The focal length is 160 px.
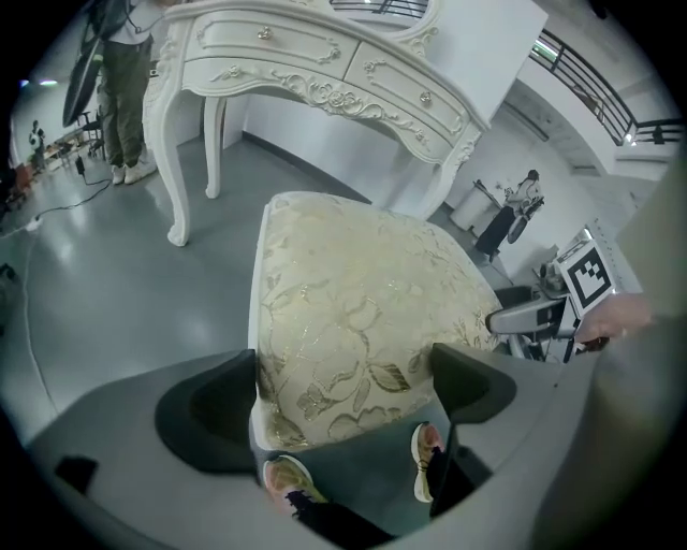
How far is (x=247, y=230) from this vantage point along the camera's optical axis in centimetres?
66.2

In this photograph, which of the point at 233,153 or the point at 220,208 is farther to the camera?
the point at 233,153

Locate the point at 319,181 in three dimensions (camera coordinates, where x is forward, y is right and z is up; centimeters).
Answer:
(129.9, -22.2, 78.2)

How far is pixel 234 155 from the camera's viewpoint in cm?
111.8

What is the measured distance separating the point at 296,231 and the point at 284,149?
1744 millimetres

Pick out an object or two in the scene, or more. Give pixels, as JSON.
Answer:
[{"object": "dressing table", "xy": [322, 76]}]

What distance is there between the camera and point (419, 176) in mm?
870

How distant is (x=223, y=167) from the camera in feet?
3.08

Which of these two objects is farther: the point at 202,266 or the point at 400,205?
the point at 400,205

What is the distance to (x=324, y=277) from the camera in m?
0.11

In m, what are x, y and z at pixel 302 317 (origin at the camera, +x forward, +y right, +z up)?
(0.089, -0.024, -0.026)

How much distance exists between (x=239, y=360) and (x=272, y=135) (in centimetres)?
201.0

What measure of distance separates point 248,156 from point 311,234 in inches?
67.25

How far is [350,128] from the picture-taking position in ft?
3.11

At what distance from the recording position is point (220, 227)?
612 mm

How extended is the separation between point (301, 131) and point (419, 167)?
1071mm

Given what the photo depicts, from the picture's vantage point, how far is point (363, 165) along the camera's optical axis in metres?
1.05

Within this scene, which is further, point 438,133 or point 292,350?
point 438,133
